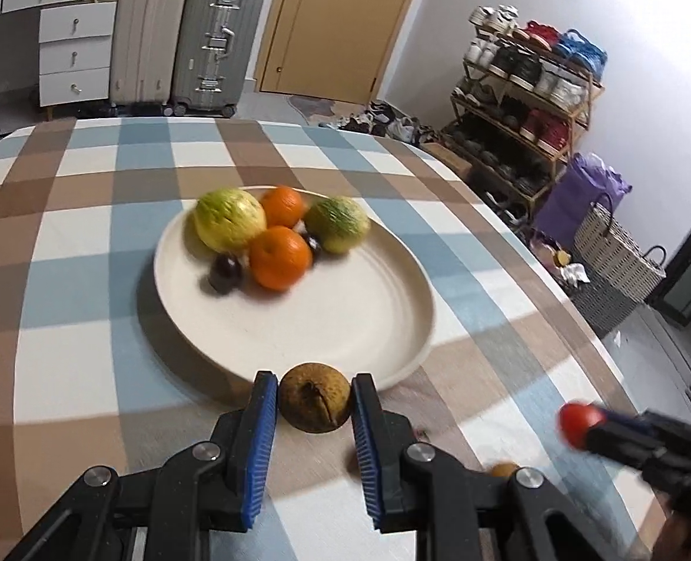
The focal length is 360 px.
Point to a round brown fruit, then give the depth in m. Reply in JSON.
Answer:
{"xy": [315, 406], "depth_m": 0.115}

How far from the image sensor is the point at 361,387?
0.117 m

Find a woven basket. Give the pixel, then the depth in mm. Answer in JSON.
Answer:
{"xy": [618, 256], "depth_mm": 868}

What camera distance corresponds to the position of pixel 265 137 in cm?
44.6

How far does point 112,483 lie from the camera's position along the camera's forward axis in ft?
0.210

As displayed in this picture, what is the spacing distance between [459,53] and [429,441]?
230.8 cm

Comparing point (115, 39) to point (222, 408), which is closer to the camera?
point (222, 408)

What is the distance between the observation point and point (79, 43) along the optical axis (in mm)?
955

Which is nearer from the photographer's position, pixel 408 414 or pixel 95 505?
pixel 95 505

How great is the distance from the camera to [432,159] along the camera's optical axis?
23.53 inches

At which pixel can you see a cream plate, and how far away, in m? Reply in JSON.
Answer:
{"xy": [324, 327], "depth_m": 0.243}

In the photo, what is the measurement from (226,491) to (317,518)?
111 millimetres

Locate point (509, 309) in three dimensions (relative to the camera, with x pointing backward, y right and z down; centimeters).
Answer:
(-34.3, 16.8, 2.8)

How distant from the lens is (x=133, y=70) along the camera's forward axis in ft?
3.909

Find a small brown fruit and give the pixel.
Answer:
[504,471]

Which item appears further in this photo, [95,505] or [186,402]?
[186,402]

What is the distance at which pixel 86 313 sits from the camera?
0.186 m

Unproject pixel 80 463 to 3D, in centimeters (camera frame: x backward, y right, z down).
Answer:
(-12.6, -12.8, 9.1)

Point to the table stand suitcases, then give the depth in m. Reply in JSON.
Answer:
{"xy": [218, 44], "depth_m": 1.290}

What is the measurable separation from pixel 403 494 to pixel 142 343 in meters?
0.177

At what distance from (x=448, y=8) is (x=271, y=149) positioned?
2.260m

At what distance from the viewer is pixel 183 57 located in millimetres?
1269

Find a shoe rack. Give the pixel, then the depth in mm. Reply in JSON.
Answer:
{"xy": [531, 99], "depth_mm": 1385}
